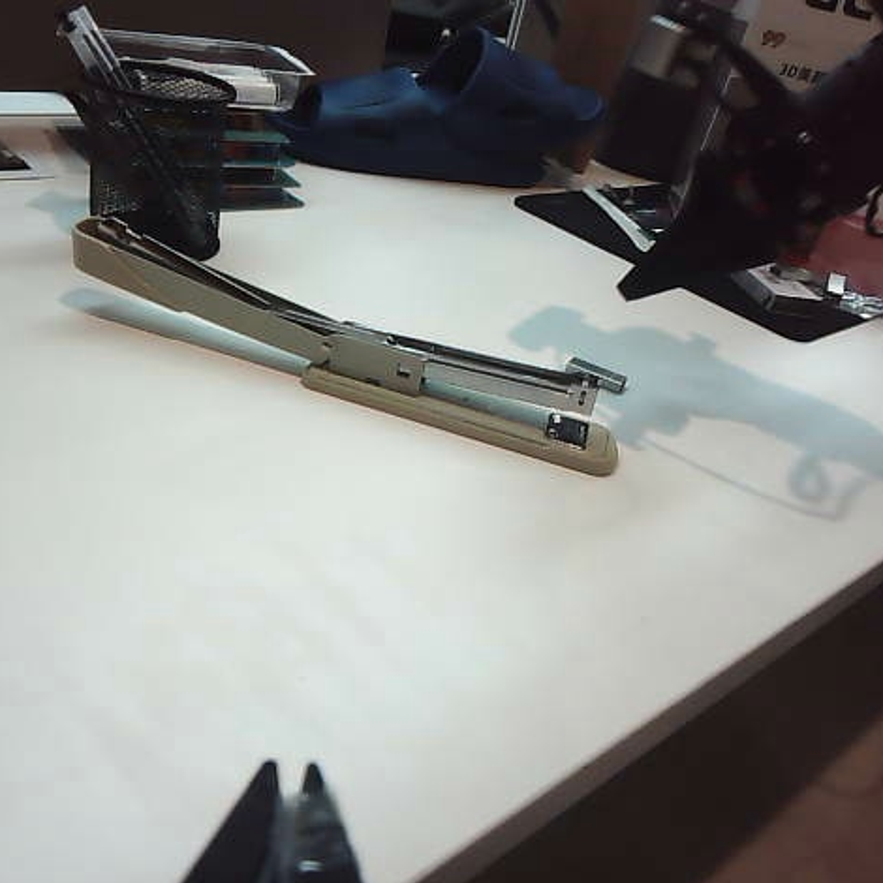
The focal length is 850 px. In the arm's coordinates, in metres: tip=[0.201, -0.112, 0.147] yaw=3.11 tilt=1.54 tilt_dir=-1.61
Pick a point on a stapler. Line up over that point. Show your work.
Stapler: pixel (511, 404)
Where the gripper would land: below the picture
Error right in the picture ≈ 0.089 m
Error up in the picture ≈ 0.321 m
Picture right, in the arm's axes = (cos(yaw), sin(yaw)) = (cos(3.11), sin(3.11)) = (-1.000, 0.032)
Picture up, in the arm's axes = (-sin(yaw), cos(yaw)) = (-0.032, -1.000)
Move = error right × picture right + error up × picture up = 0.089 × (-1.000, 0.032) + 0.321 × (-0.032, -1.000) = (-0.099, -0.318) m
Goal = tip + move = (0.201, -0.112) + (-0.099, -0.318) = (0.102, -0.430) m
Distance to move = √((-0.099)² + (-0.318)²) = 0.333 m
Lined up before the move (within 0.02 m)? 0.333 ≥ 0.02, so no
